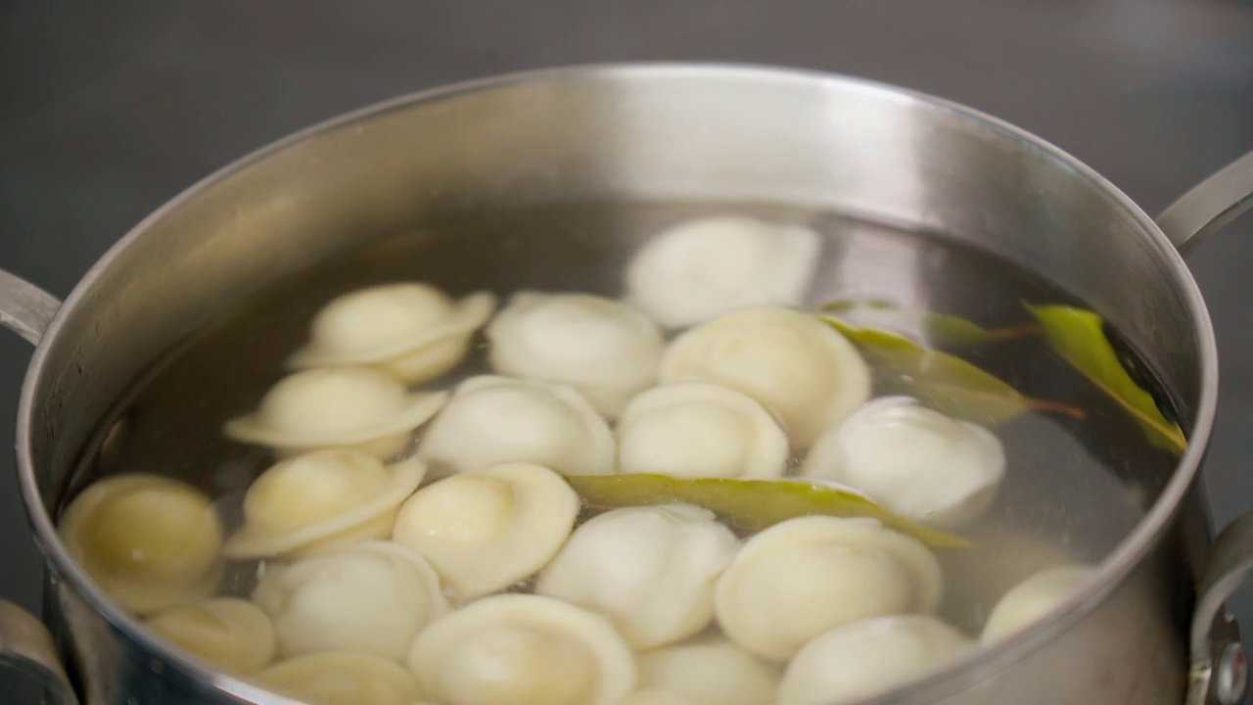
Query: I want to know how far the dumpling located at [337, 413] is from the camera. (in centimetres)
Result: The dumpling located at [337, 413] appears at a camera distance of 31.9 centimetres.
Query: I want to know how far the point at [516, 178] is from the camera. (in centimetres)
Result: The point at [516, 178] appears at a camera distance of 37.0 centimetres.
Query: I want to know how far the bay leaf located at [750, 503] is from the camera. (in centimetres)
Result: The bay leaf located at [750, 503] appears at a camera distance of 29.3 centimetres.
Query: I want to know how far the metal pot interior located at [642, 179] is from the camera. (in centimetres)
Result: The metal pot interior located at [642, 179] appears at a camera distance of 37.4 centimetres.
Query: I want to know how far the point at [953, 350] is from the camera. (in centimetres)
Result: The point at [953, 350] appears at a camera distance of 33.4 centimetres.
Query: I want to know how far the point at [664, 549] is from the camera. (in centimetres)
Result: The point at [664, 549] appears at a camera distance of 28.6 centimetres.
